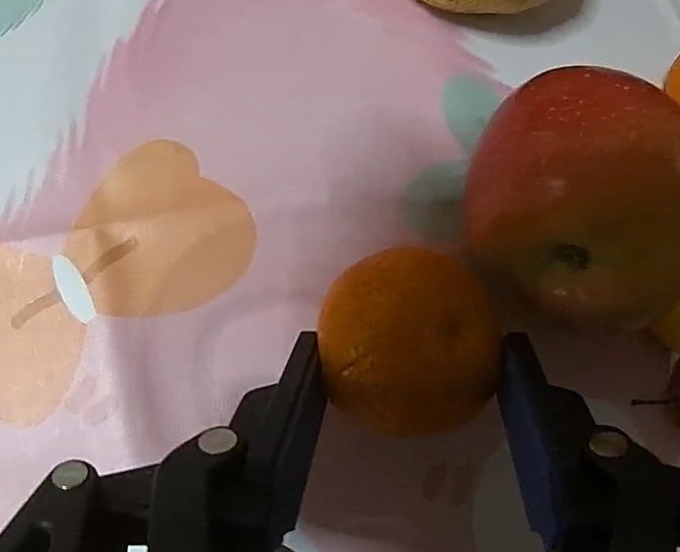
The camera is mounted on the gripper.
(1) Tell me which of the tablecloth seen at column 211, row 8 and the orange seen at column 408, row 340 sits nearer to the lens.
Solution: the orange
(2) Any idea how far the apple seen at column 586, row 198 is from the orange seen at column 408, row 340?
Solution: roughly 4.9 centimeters
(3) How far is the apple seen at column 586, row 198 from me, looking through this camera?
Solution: roughly 9.8 centimeters
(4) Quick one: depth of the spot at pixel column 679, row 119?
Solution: roughly 9.5 centimeters
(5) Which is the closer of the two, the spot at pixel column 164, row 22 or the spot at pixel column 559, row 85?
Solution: the spot at pixel column 559, row 85
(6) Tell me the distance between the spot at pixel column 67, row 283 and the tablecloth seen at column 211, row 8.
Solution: roughly 9.9 centimeters
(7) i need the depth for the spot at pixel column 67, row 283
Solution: roughly 13.3 centimeters
